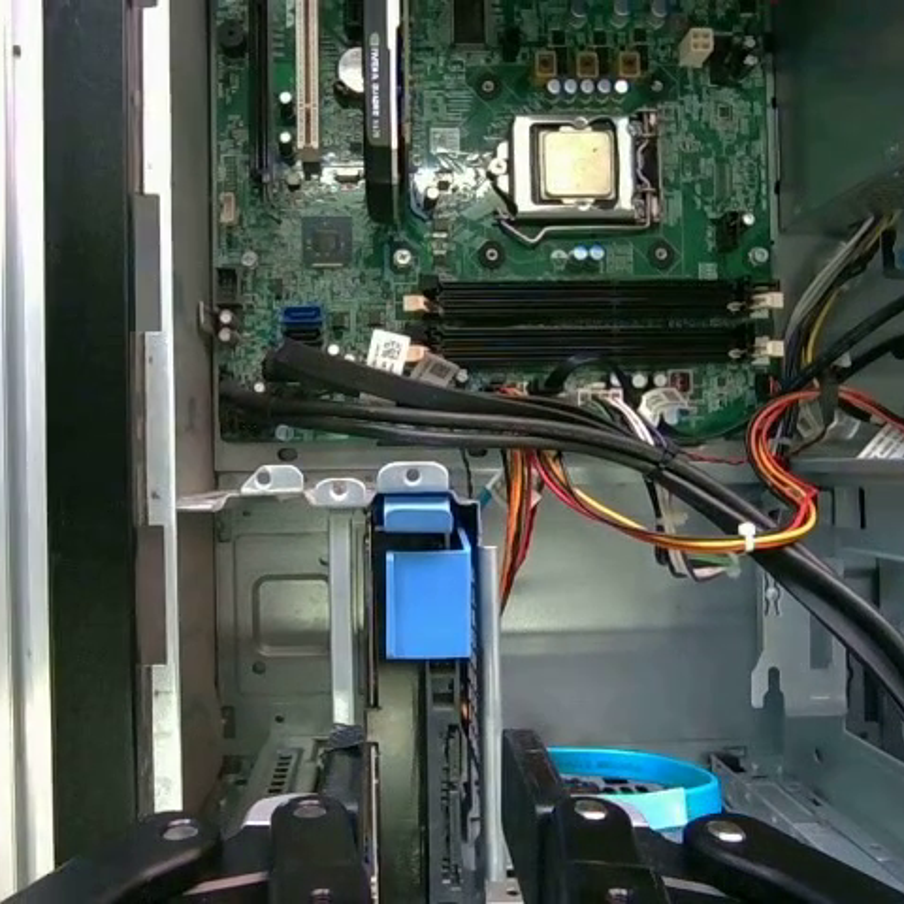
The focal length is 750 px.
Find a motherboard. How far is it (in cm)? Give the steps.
Location: (475, 193)
Endpoints: (215, 216), (769, 216)
Apparent span = 769 - 215 = 554 px
Real span ≈ 24.4 cm
Depth = focal length * real span / apparent span = 750 * 24.4 / 554 = 33.0 cm
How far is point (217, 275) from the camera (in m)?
0.319
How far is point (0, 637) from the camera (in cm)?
33.4
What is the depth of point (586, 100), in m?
0.327
